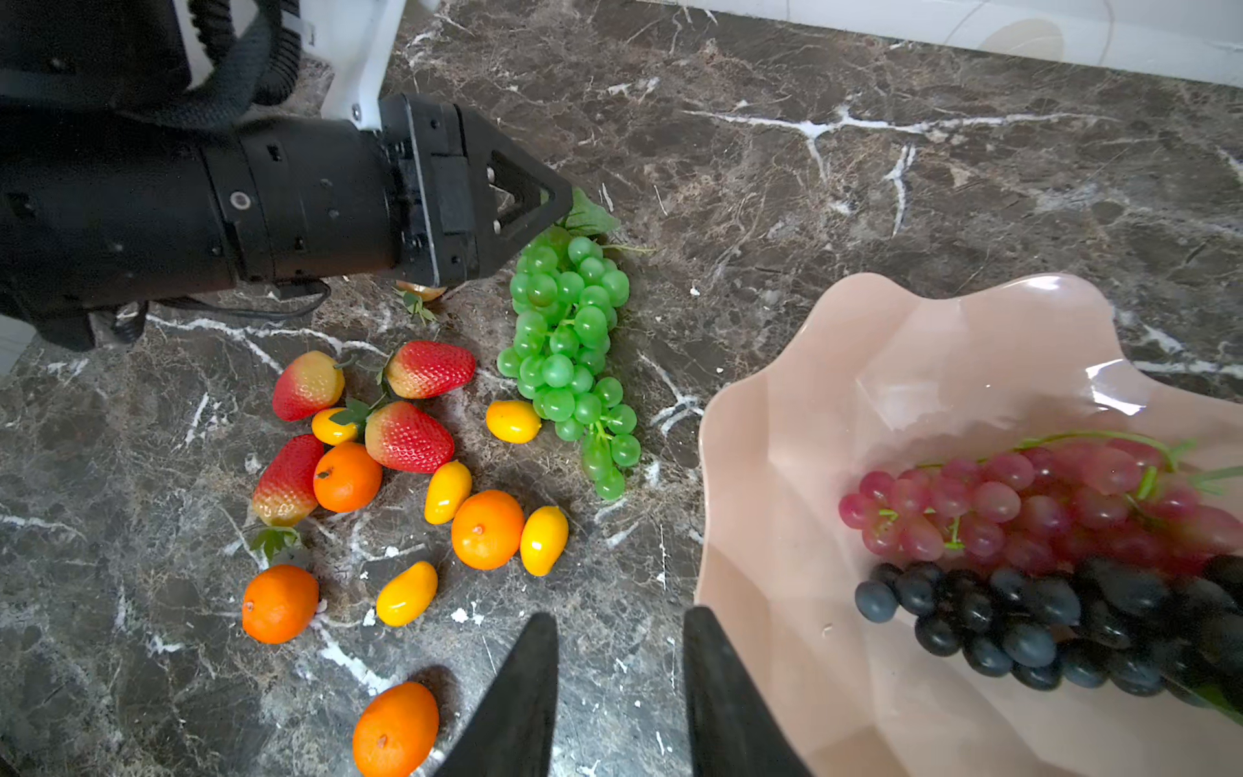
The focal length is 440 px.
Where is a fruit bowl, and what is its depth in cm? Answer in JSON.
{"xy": [904, 379], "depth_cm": 24.5}
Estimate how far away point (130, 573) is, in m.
0.323
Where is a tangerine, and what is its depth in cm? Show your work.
Location: (489, 522)
Edge pixels: (453, 522), (520, 536)
Size in the image = √((520 - 453)² + (536 - 522)²) = 68 px
Physical size ≈ 4.1 cm
Distance from the camera = focal length · physical size / size in the image = 440 · 4.1 / 68 = 26.5 cm
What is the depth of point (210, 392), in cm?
35.5
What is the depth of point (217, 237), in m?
0.142
